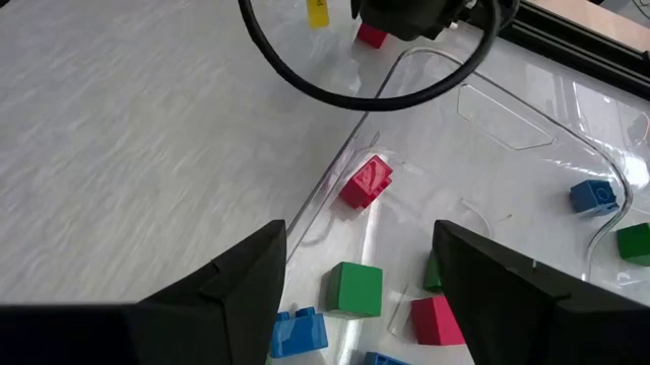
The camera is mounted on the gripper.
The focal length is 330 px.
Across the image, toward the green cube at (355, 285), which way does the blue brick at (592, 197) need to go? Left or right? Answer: left
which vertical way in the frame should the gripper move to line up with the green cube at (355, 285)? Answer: down
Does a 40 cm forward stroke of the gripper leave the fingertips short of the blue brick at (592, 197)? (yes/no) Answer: no
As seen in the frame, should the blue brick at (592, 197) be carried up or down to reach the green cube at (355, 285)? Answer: down
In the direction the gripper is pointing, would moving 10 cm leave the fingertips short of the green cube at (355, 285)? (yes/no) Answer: no
